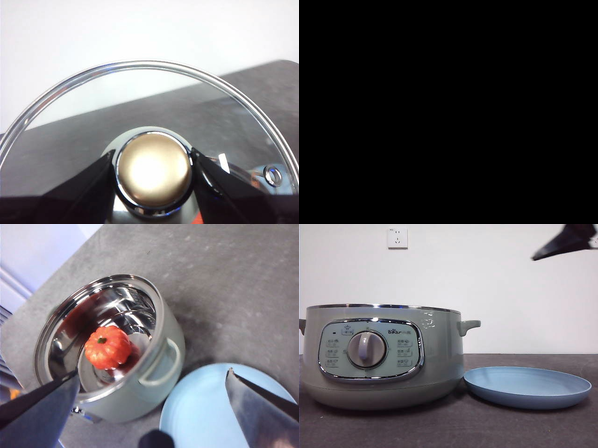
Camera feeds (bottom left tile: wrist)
<question>Gripper pointing at the pumpkin at 107,348 with under 0.05m of offset from its axis?
(a) Yes (b) No</question>
<answer>b</answer>
<question>What depth does the camera see the pumpkin at 107,348 at?
(a) 0.120m (b) 0.600m (c) 0.205m (d) 0.351m</question>
<answer>d</answer>
